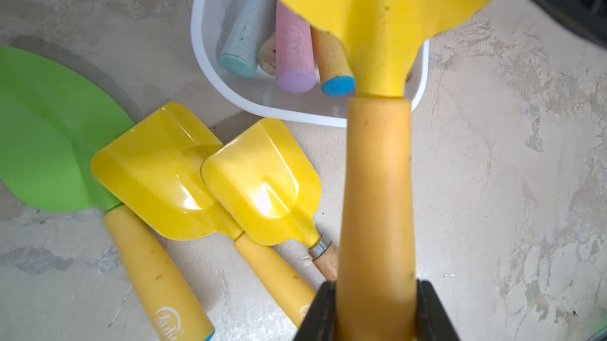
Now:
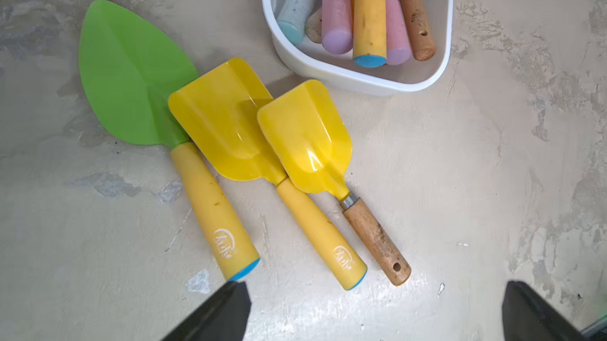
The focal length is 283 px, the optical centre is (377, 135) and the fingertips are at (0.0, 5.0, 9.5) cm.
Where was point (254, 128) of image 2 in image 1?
[203, 179]
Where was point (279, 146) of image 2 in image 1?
[232, 200]
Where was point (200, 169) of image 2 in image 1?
[140, 236]
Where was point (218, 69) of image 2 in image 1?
[152, 117]
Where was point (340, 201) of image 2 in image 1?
[309, 249]
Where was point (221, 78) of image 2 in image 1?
[157, 127]
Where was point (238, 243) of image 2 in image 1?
[185, 321]
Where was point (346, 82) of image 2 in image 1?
[307, 118]
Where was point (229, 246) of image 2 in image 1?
[174, 326]
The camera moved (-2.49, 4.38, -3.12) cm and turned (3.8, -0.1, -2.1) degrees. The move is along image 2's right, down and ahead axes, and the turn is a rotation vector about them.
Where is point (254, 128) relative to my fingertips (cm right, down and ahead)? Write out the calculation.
Match in image 1: (203, 179)
Lens distortion: small
Without the rotation = (203, 179) rotated by (-3.8, 0.1, 2.1) degrees = (200, 192)
Parallax in y = 192 - 128 = 64 px
Pixels from centre = 192 - 135 = 57 px
Depth = (focal length * move down - pixels from centre * move ahead) / parallax = (283 * 4.38 - 57 * (-3.12)) / 64 = (1239.54 - (-177.84)) / 64 = 1417.38 / 64 = 22.1 cm
Right of the camera = (x - centre x) * depth / focal length = (254 - 377) * 22.1 / 283 = -9.6 cm
Down from the camera = (y - centre y) * depth / focal length = (128 - 135) * 22.1 / 283 = -0.5 cm
Offset = (right, down, depth) - fingertips = (-9.6, -0.5, 22.1) - (0.0, 5.0, 9.5) = (-9.6, -5.5, 12.6) cm
Between the fingers? no
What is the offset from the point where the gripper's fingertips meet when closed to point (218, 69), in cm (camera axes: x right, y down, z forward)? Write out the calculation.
Match in image 1: (152, 117)
Lens distortion: small
Without the rotation = (152, 117) rotated by (-3.8, 0.1, 2.1) degrees = (154, 128)
Parallax in x = 154 - 218 = -64 px
Pixels from centre = 154 - 377 = -223 px
Depth = (focal length * move right - pixels from centre * move ahead) / parallax = (283 * (-2.49) - (-223) * (-3.12)) / (-64) = (-704.67 - 695.76) / (-64) = -1400.43 / (-64) = 21.9 cm
Right of the camera ~ -12.3 cm
Down from the camera ~ -4.8 cm
Offset = (right, down, depth) - fingertips = (-12.3, -4.8, 21.9) - (0.0, 5.0, 9.5) = (-12.3, -9.8, 12.4) cm
Between the fingers? no
